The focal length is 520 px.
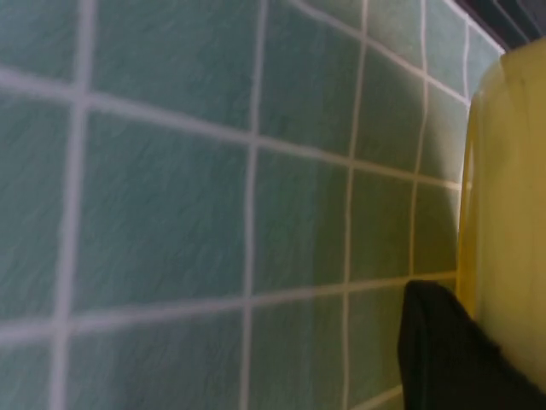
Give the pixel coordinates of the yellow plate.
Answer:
(513, 172)

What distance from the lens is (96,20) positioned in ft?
0.373

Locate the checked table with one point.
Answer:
[171,213]
